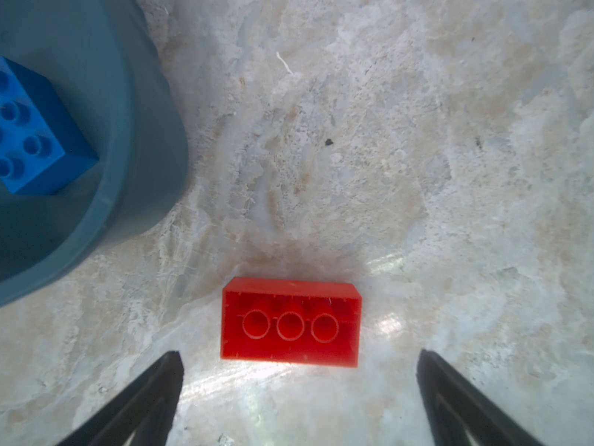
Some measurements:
<question>Sighting down the gripper, is the long red lego @ x=287, y=321 within 2 cm of that line?</question>
<answer>Yes</answer>
<question>What forward advance puts the fingertips level with the long red lego @ x=287, y=321? Answer in centimetres.</question>
<answer>2.6 cm</answer>
<question>Quick one: lateral offset from the jaws to the blue lego @ x=18, y=121? Answer in centimetres.</question>
<answer>Left 12.3 cm</answer>
